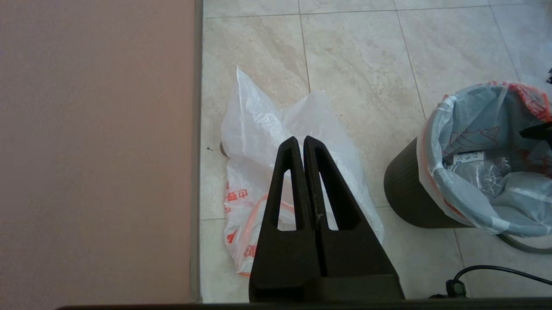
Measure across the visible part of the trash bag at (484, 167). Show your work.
True size ~ 22.8 cm
Endpoints: (484, 84), (484, 229)
Apparent size = 229 - 84 = 145 px
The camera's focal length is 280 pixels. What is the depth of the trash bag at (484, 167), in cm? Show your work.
Depth = focal length * true size / apparent size = 280 * 22.8 / 145 = 44.0 cm
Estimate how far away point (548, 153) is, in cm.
44.2
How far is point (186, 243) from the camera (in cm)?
54.5
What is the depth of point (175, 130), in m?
0.549
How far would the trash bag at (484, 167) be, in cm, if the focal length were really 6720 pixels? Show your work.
Depth = focal length * true size / apparent size = 6720 * 22.8 / 145 = 1056.7 cm
